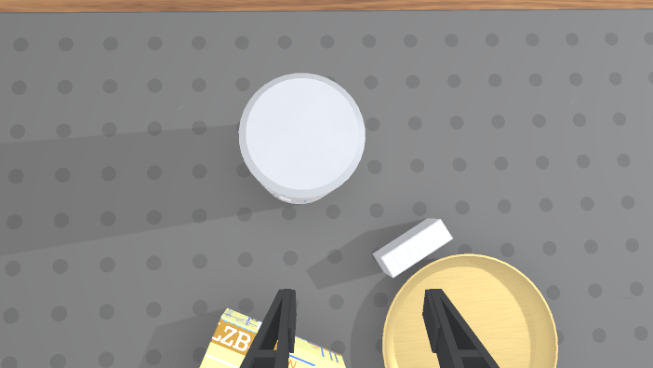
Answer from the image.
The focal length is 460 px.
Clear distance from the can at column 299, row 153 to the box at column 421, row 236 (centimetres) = 5.7
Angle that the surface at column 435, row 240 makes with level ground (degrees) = 0
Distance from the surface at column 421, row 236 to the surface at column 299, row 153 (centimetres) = 13.2
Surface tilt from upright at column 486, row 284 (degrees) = 90
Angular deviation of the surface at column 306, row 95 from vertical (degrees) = 90
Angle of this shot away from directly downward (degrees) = 6
